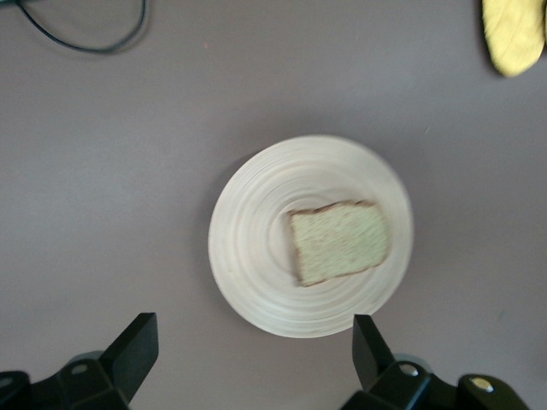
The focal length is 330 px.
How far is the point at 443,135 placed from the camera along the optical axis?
1.752 ft

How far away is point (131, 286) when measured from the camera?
48.5cm

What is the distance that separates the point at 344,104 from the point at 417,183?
0.178 m

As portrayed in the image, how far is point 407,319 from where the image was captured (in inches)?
22.70

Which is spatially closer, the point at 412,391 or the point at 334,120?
the point at 412,391

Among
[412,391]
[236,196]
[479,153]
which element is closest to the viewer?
[412,391]

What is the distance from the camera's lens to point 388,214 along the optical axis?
50.2cm

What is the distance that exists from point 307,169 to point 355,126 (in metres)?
0.108

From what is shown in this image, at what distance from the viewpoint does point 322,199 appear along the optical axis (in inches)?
20.24

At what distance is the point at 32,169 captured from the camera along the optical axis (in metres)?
0.439

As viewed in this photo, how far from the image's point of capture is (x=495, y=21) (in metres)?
0.502

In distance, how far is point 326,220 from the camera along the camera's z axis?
0.491 metres

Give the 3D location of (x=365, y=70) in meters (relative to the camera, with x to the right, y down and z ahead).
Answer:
(0.134, -0.208, 0.496)

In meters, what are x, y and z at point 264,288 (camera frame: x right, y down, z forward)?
(-0.018, 0.121, 0.503)

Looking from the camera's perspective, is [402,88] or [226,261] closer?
[226,261]

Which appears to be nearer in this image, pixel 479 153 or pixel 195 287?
pixel 195 287

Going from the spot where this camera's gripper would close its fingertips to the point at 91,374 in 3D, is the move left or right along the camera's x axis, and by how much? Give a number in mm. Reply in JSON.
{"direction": "left", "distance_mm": 46}

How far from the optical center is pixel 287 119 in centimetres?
49.0

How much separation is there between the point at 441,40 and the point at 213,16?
347 mm

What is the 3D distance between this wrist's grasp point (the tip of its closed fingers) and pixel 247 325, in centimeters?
38.8

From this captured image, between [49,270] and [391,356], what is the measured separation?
1.636 feet

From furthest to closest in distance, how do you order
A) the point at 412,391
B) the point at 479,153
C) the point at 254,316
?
the point at 479,153 → the point at 254,316 → the point at 412,391

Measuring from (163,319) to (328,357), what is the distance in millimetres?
281

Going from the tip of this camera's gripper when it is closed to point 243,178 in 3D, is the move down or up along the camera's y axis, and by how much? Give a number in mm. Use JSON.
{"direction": "up", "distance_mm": 105}

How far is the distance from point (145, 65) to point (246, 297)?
0.355 meters

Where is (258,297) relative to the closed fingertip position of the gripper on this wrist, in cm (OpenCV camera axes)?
(-1.6, 7.2, 33.5)

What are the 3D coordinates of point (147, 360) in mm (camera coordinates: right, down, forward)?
(-55, 65, 140)
